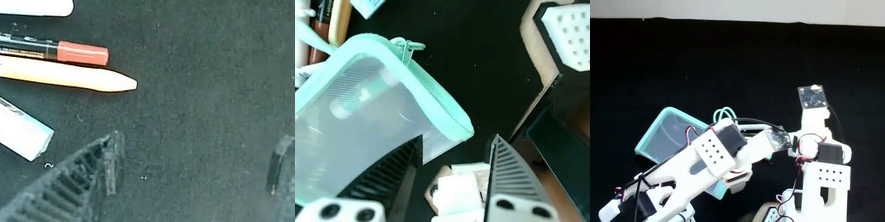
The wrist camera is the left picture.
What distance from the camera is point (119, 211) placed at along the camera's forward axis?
0.710 ft

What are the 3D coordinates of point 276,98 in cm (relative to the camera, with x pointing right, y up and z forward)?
(7.4, 0.7, 22.1)

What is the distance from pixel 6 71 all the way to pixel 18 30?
0.079 ft

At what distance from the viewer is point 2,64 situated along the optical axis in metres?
0.19

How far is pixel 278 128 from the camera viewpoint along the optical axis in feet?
0.73

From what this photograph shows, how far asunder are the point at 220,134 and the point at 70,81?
0.292 feet

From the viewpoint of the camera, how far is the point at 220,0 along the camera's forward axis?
0.21 m

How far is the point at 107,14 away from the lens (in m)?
0.21

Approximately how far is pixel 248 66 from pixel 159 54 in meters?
0.05

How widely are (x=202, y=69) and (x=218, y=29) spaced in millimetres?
25

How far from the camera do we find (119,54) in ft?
0.69

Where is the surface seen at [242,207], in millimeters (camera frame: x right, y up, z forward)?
(54, -55, 224)

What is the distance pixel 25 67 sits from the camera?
19.4 cm

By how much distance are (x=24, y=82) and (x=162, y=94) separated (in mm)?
77

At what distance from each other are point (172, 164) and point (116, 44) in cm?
7.4

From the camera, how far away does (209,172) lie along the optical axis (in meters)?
0.22

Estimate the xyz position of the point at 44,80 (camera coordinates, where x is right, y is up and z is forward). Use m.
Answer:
(-0.054, 0.016, 0.198)

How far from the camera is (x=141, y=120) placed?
21.3 centimetres
